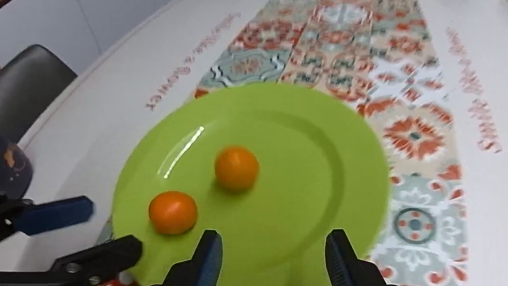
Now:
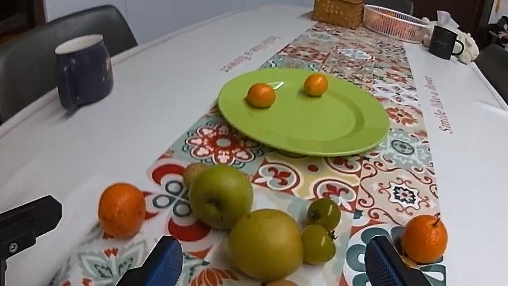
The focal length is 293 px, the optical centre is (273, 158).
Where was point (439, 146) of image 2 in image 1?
[481, 195]
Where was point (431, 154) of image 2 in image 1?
[465, 225]
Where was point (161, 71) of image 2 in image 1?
[80, 129]
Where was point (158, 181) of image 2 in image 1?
out of view
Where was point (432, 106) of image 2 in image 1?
[464, 95]
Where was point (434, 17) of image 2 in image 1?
out of view
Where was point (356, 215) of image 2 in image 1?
out of view
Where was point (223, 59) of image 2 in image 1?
[154, 83]
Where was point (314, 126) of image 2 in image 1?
[255, 219]
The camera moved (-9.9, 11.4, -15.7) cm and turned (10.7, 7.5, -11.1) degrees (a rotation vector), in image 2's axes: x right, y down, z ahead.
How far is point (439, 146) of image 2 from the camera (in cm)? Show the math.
In image 1: (481, 195)
Lens distortion: too large to triangulate
Estimated depth ≈ 36.0 cm
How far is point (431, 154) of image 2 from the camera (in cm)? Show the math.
In image 1: (465, 225)
Lens distortion: too large to triangulate
Estimated depth ≈ 33.9 cm
